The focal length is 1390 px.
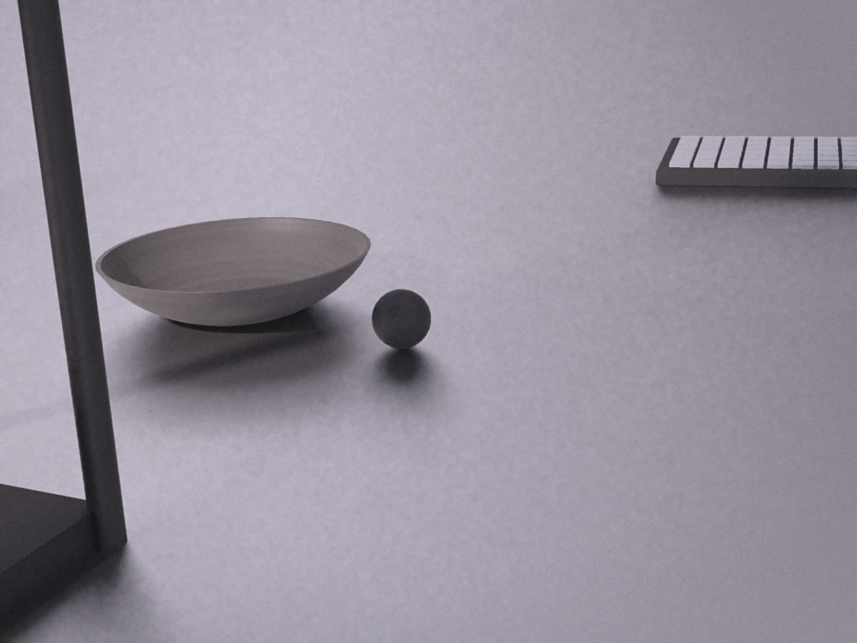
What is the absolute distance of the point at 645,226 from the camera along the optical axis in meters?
0.99

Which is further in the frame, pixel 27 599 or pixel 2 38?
pixel 2 38

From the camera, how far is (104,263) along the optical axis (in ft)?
2.78

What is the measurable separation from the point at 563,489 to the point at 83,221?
0.752ft

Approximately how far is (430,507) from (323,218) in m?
0.51

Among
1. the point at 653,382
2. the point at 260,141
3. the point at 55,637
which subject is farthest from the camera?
the point at 260,141

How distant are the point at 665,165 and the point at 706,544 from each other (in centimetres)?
61.6

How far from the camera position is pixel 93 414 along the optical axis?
542 millimetres

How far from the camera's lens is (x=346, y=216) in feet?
3.49

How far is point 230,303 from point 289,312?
4.6cm

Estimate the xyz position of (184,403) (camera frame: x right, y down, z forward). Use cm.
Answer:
(-12.5, 4.2, 71.1)

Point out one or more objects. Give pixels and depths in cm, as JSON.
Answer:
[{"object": "bowl", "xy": [234, 268], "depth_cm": 91.0}]

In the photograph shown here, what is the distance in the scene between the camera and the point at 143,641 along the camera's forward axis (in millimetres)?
495

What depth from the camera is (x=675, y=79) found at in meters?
1.60

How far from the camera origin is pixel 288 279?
0.90 metres

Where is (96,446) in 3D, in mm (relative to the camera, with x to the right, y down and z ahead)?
(-130, 49, 547)

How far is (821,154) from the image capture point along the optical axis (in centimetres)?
111.3

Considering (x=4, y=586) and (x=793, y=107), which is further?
(x=793, y=107)
